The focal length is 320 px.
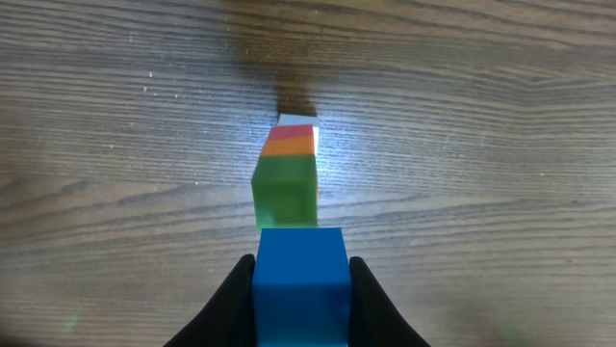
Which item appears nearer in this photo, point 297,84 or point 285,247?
point 285,247

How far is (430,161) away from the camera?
232mm

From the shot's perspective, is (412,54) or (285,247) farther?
(412,54)

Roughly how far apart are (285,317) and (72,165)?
227 millimetres

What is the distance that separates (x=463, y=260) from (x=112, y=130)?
295 millimetres

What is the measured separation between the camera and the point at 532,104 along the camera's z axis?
0.708ft

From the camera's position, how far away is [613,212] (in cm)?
25.2

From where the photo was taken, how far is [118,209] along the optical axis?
0.803 ft

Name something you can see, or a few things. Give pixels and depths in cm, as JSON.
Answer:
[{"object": "desk", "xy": [481, 116], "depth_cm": 21.8}, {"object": "blue cube", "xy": [299, 280], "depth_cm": 7.9}]

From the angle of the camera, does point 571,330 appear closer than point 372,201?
No

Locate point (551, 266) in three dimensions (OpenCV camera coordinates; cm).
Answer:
(21.5, 7.8, 27.4)

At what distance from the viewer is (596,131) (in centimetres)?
22.4

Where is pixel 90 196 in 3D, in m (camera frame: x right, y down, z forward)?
(-0.165, 0.015, 0.240)

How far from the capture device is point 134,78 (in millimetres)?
205

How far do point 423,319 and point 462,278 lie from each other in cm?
5.7

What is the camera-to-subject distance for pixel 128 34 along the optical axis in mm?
195

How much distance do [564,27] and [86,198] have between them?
352 mm

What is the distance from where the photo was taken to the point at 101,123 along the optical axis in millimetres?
217
